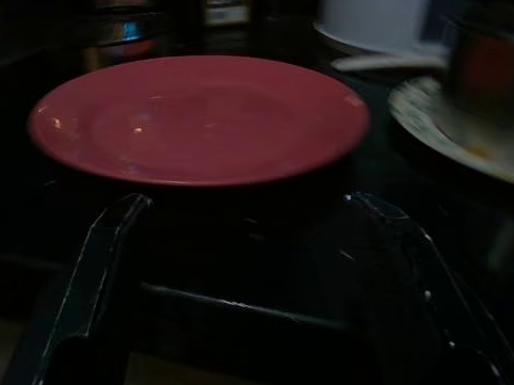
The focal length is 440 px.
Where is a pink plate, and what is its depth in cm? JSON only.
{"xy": [188, 121], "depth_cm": 29.4}
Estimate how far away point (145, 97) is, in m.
0.332
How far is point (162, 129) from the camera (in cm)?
28.1
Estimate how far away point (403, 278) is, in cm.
7.6
